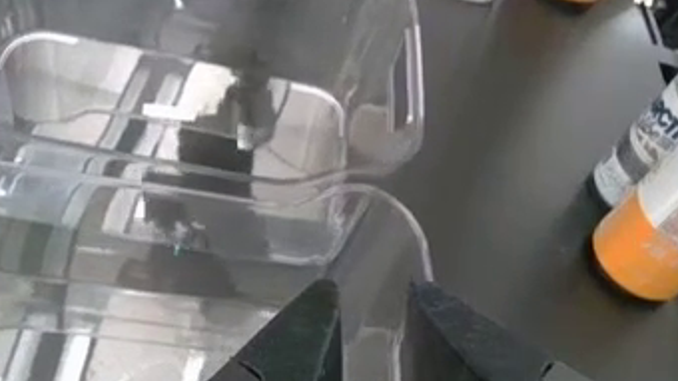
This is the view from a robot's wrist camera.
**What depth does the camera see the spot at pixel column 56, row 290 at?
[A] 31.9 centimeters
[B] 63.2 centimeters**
[A]

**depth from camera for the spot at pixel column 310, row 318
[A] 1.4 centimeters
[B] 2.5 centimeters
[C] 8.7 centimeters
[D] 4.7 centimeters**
[C]

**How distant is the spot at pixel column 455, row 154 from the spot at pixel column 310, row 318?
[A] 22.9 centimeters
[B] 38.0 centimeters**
[B]

